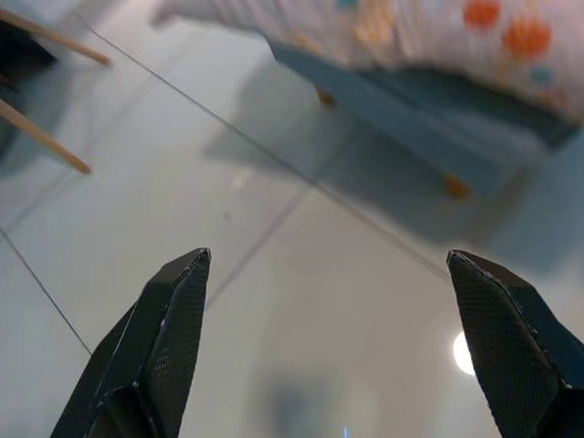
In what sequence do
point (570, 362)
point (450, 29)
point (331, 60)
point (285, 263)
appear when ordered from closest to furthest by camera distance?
point (570, 362) < point (450, 29) < point (331, 60) < point (285, 263)

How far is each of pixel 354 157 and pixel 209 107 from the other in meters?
0.416

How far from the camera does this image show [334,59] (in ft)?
1.465

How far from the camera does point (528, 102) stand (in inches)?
15.05

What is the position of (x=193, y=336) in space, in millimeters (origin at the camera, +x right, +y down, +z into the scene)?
(-22, 27, 92)

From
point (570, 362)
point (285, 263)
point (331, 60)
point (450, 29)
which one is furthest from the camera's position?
point (285, 263)

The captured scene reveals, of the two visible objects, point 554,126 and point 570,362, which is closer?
point 570,362

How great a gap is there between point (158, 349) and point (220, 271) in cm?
80.0

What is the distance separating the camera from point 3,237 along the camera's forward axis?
1.040 metres

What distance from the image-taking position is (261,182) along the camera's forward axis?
0.912 m

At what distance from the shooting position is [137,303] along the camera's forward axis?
3.34 inches

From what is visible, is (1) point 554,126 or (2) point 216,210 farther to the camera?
(2) point 216,210

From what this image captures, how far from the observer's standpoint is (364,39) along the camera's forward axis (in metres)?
0.403

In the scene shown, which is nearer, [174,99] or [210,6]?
[210,6]

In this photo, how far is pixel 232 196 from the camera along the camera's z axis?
916 millimetres

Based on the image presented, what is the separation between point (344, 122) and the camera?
3.002ft

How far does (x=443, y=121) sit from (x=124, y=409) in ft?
1.484

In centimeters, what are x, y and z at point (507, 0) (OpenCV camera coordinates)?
(17.0, -17.2, 30.8)

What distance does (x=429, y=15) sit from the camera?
34.8 centimetres

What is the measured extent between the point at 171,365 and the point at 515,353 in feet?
0.219

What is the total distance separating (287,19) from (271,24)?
0.91 inches

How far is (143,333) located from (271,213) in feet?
2.638

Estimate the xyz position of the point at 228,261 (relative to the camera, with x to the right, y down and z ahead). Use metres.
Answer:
(-0.137, 0.091, 0.863)
